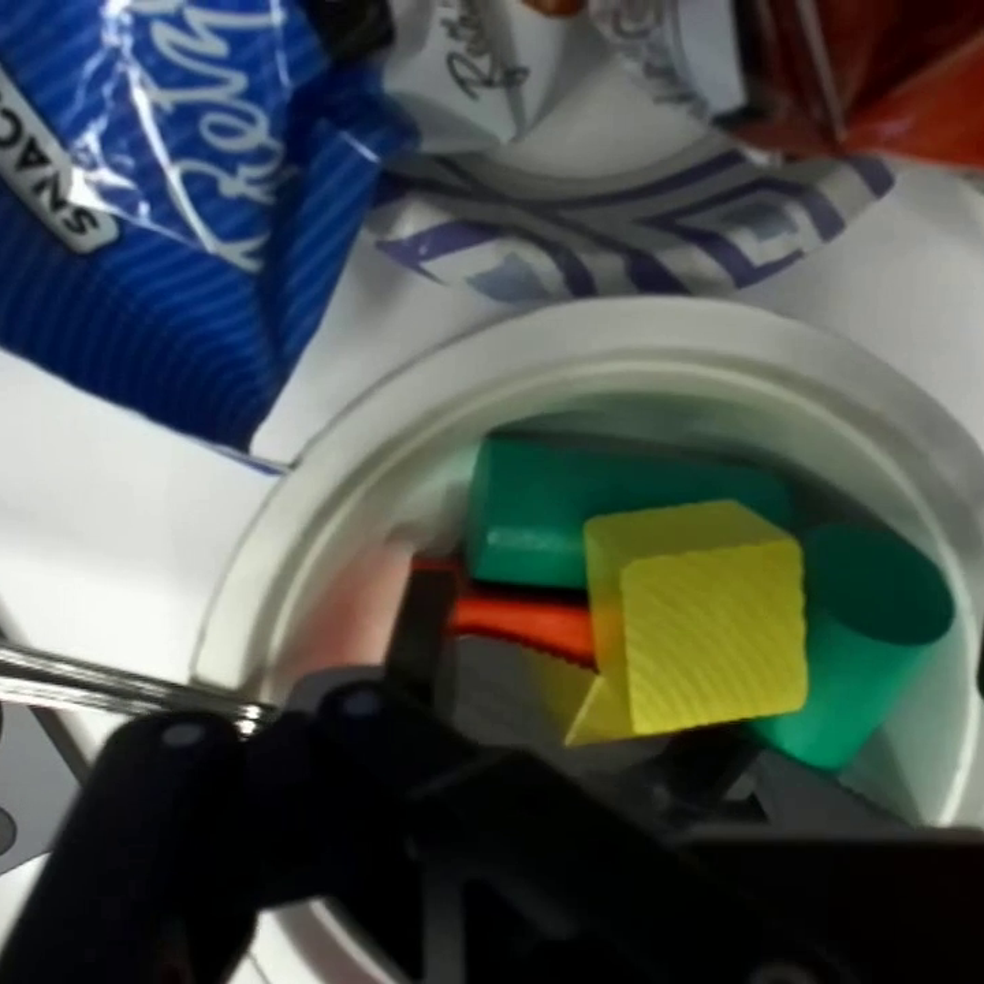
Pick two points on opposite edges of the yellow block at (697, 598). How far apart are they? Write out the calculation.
Physical size ≈ 3.9 cm
Edge pixels: (688, 506), (711, 723)
Size in pixels = √((711 − 688)² + (723 − 506)²) = 218 px
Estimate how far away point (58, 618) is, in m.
0.22
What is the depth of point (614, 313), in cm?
16.5
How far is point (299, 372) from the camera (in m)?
0.21
